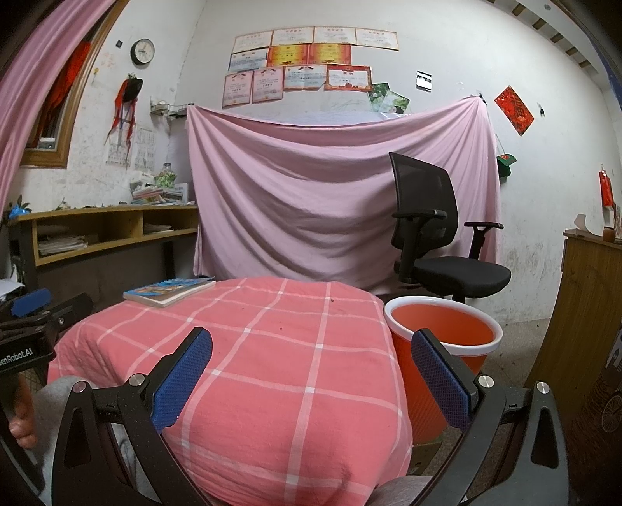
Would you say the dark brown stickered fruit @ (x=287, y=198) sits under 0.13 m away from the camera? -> I don't see any dark brown stickered fruit in this image.
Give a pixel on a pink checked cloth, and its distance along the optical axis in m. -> (x=271, y=369), 0.25 m
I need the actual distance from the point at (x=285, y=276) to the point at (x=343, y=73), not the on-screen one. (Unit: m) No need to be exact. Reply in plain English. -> Straight line: 1.27 m.
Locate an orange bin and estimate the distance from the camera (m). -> (x=443, y=331), 0.52 m
